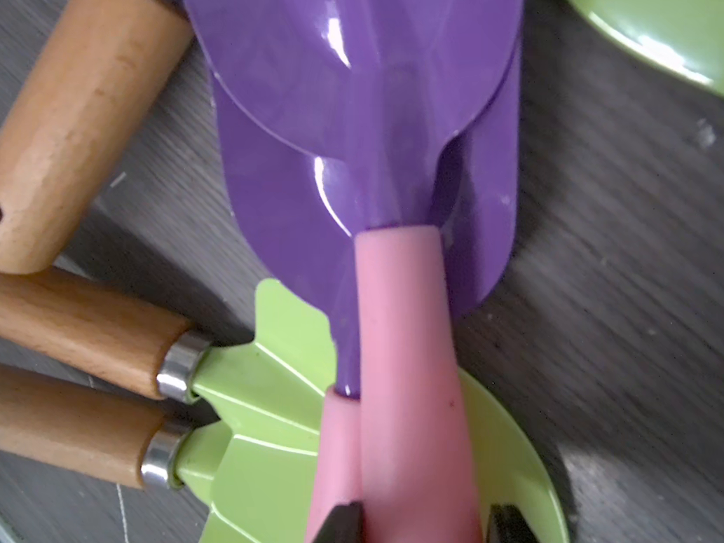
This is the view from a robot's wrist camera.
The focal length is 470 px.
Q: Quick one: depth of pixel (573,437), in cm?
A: 10.0 centimetres
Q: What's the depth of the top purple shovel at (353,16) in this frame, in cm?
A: 8.8 centimetres
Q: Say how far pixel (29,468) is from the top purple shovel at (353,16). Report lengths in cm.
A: 24.2 centimetres
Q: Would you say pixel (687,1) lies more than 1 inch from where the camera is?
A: yes
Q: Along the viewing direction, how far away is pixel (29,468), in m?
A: 0.237 metres
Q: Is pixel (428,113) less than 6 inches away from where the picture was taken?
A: yes
